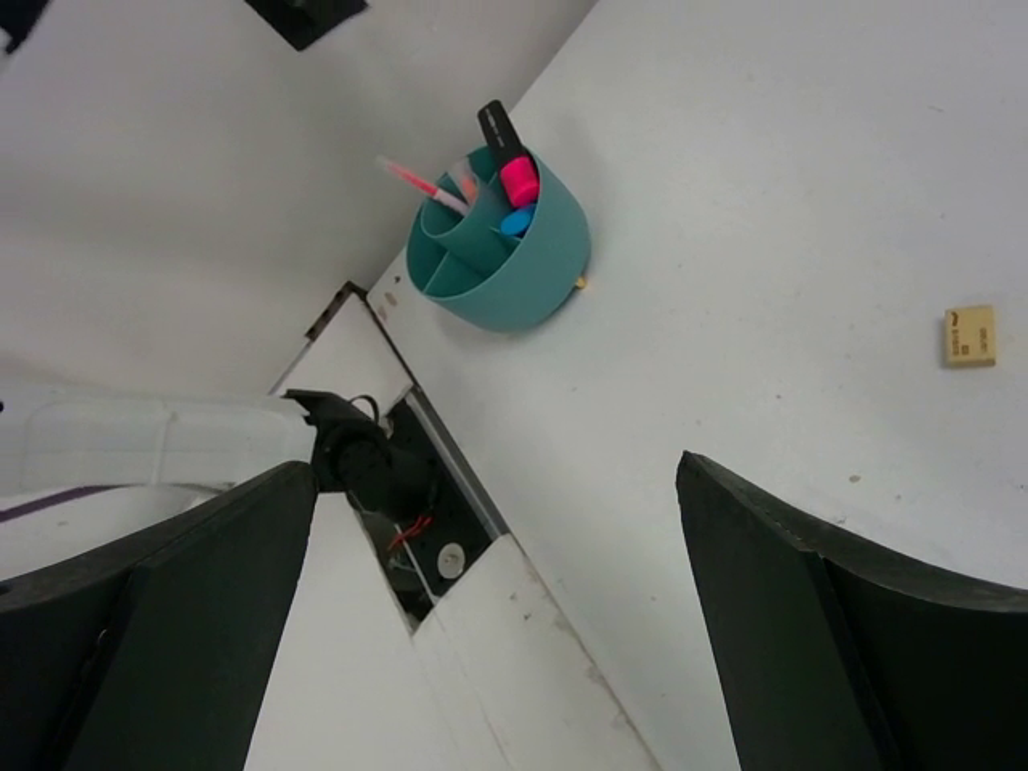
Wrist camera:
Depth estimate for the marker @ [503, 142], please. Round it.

About 51 cm.

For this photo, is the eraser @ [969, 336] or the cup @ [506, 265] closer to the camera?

The eraser.

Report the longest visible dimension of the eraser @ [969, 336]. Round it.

About 4 cm.

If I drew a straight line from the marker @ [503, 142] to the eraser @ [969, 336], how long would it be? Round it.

About 35 cm.

